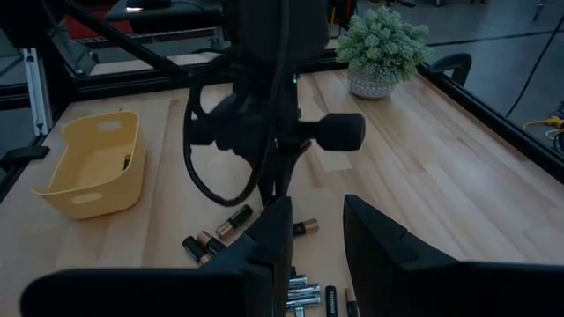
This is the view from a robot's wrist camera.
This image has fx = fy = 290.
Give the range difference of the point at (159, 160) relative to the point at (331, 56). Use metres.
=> -0.227
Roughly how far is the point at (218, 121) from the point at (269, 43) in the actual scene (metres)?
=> 0.078
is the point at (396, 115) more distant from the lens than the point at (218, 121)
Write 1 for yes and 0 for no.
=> 1
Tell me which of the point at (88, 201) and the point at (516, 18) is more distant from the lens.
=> point at (516, 18)
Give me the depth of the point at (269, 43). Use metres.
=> 0.191
